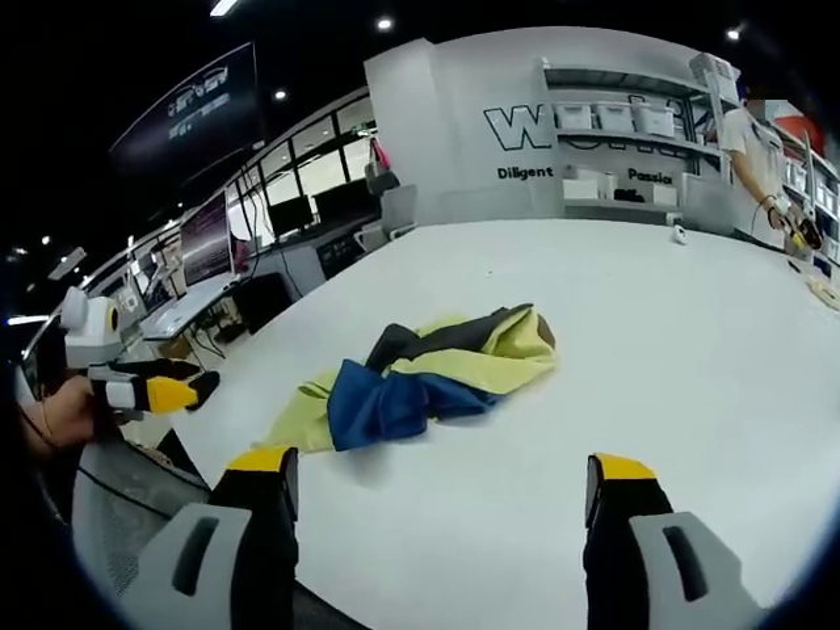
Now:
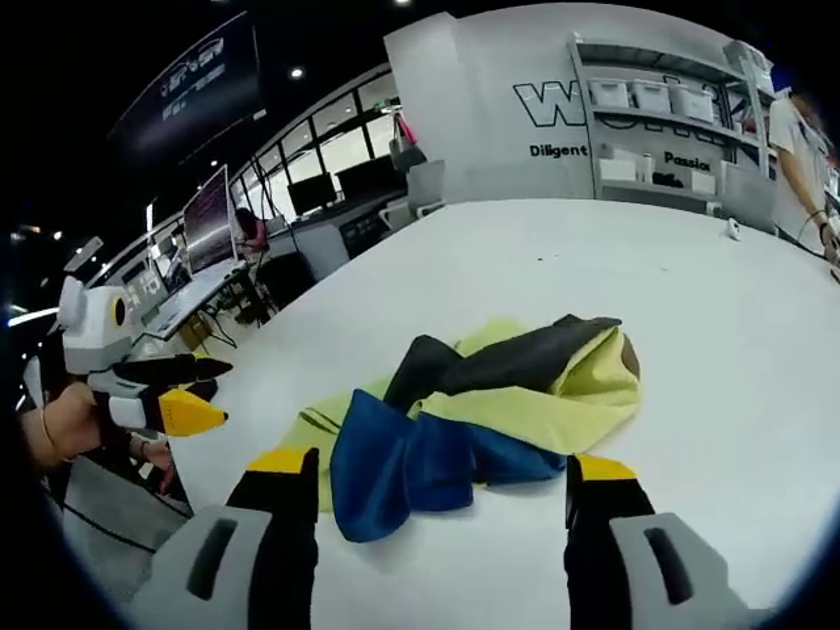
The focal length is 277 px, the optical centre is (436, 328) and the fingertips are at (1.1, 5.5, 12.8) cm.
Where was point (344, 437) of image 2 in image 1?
[337, 389]
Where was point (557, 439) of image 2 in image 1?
[485, 381]
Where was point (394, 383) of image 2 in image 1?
[372, 355]
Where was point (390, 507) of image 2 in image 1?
[369, 430]
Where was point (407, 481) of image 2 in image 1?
[382, 417]
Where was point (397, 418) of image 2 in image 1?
[374, 376]
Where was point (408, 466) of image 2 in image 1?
[382, 407]
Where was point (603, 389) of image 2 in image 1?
[524, 354]
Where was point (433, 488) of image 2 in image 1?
[400, 422]
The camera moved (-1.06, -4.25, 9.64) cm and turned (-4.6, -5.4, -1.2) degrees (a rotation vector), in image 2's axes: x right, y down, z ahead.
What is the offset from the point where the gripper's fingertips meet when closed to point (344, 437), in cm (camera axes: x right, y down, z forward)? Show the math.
In image 1: (337, 389)
Lens distortion: too large to triangulate
Depth by eye ≈ 18.1 cm
Right of the camera ≈ -6.6 cm
Down from the camera ≈ 7.9 cm
Offset = (right, down, depth) - fingertips = (-6.6, 7.9, 18.1) - (1.1, 5.5, 12.8) = (-7.7, 2.4, 5.3) cm
If I closed now, would that point be between the fingertips? no
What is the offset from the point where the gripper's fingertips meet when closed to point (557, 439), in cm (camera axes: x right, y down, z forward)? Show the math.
In image 1: (485, 381)
Lens distortion: too large to triangulate
Depth by eye ≈ 16.0 cm
Right of the camera ≈ 7.9 cm
Down from the camera ≈ 7.3 cm
Offset = (right, down, depth) - fingertips = (7.9, 7.3, 16.0) - (1.1, 5.5, 12.8) = (6.8, 1.8, 3.2) cm
If I closed now, would that point be between the fingertips? no
